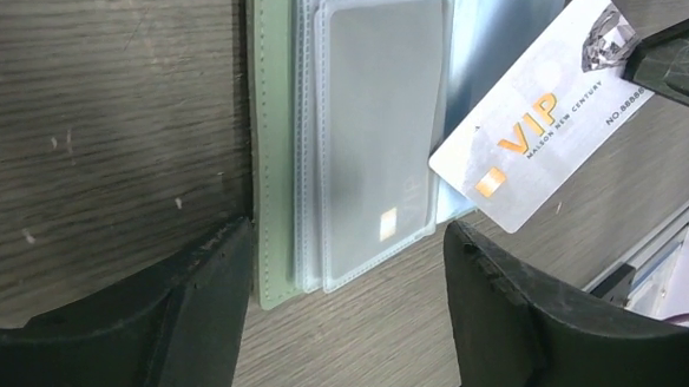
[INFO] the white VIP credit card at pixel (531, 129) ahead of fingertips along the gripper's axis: 5.1 centimeters
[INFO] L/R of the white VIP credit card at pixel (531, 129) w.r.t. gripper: Right
